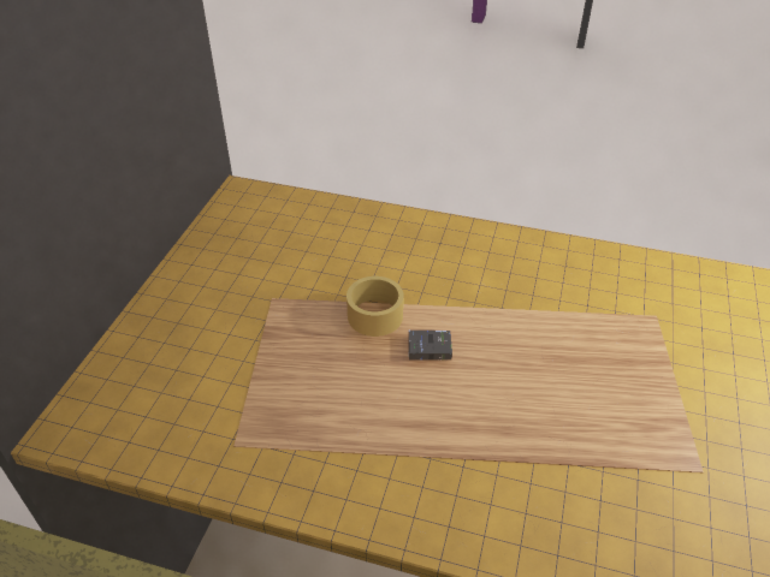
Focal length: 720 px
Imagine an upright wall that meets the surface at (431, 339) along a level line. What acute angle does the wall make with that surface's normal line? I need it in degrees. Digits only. 0
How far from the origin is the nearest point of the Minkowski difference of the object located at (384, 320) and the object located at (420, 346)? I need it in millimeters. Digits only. 26
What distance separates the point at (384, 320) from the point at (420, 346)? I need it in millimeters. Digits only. 71
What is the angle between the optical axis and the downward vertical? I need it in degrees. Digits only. 47
